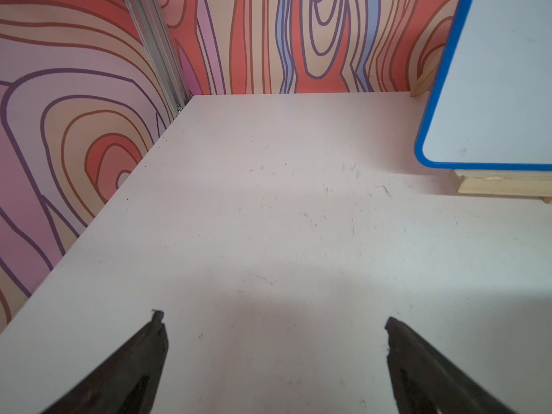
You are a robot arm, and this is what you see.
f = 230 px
What's the spacing between the jaw tips and the blue-framed whiteboard at [521, 81]? A rough figure will do. Tell me briefly. -> It's 212 millimeters.
